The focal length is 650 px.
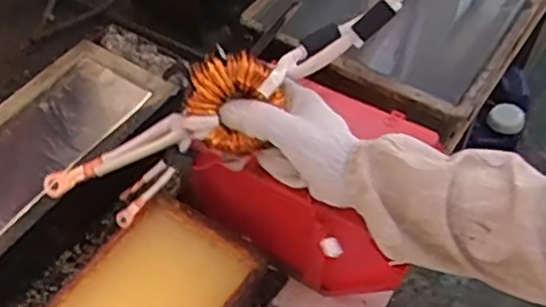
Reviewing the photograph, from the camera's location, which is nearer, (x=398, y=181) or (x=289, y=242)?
(x=398, y=181)

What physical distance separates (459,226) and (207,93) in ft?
0.695

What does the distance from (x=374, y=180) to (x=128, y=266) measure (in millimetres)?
234

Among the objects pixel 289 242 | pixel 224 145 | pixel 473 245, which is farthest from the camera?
pixel 289 242

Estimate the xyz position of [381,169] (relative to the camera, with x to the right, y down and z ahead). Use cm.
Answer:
(8.0, 1.2, 49.4)

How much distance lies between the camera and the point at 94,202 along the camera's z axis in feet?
1.989

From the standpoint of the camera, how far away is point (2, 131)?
641mm

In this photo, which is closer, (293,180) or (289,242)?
(293,180)

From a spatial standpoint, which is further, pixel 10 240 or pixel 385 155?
pixel 10 240

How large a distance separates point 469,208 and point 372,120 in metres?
0.175

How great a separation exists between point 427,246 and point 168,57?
348 mm

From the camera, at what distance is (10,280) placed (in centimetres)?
56.8

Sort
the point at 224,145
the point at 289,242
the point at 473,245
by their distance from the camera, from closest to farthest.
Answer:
the point at 473,245
the point at 224,145
the point at 289,242

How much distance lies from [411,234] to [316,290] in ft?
0.478

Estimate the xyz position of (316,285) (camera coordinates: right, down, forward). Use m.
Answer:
(0.041, 0.125, 0.620)

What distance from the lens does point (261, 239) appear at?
642 millimetres

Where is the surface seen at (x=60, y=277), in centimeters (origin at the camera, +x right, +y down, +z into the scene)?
(-20.7, 12.1, 62.1)

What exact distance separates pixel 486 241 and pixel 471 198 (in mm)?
31

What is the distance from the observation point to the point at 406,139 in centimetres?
51.9

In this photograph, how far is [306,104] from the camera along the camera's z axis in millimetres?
539

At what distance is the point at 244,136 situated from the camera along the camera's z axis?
1.707 ft

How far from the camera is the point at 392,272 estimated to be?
1.764ft

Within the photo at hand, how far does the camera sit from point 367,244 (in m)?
0.542
